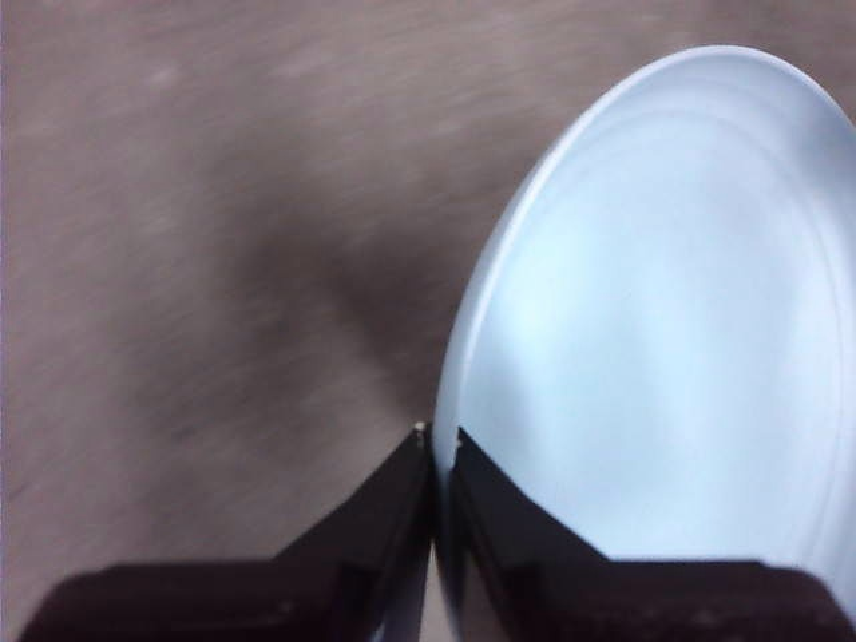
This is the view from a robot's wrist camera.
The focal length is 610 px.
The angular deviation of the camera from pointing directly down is 18 degrees.
